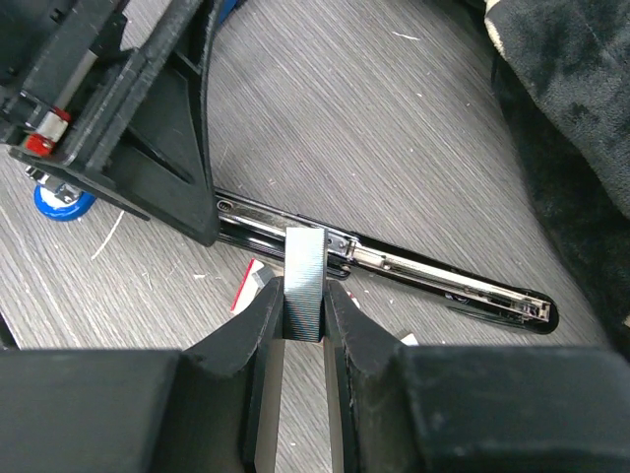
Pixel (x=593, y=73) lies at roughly 20.7 centimetres from the camera.
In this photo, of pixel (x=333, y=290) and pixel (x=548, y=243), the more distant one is pixel (x=548, y=243).
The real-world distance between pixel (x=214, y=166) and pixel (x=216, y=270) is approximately 7.9 centimetres.
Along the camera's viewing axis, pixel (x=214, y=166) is 28.7 centimetres out.
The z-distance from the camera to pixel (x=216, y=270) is 26.5 centimetres.
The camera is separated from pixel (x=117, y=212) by 27.0 centimetres.
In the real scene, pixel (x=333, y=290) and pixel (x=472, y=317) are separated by 17.8 centimetres, point to point.
